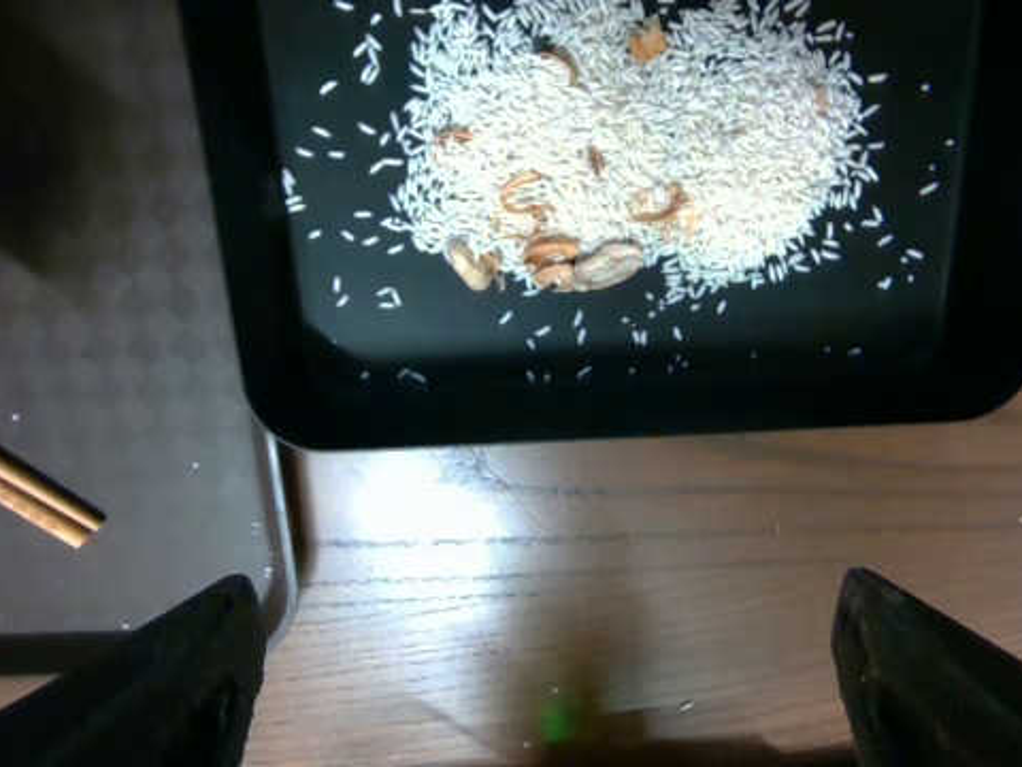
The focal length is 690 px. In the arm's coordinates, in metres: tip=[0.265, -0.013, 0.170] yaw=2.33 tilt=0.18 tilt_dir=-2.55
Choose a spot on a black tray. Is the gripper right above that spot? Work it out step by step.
Black tray: at (831, 352)
Going straight down, the gripper lands at: (523, 352)
Offset right in the image: about 0.122 m
Offset up in the image: about 0.000 m
Image right, in the arm's axes = (cos(yaw), sin(yaw)) = (cos(2.33), sin(2.33)) = (-0.688, 0.725)
Image up, in the arm's axes = (-sin(yaw), cos(yaw)) = (-0.725, -0.688)
Move = offset right * image right + offset up * image up = 0.122 * (-0.688, 0.725) + 0.000 * (-0.725, -0.688) = (-0.084, 0.088) m
New position = tip + move = (0.265, -0.013) + (-0.084, 0.088) = (0.181, 0.075) m
Length of the move = sqrt((-0.084)^2 + 0.088^2) = 0.122 m
Lined up (within 0.02 m)? 0.122 >= 0.02, so no
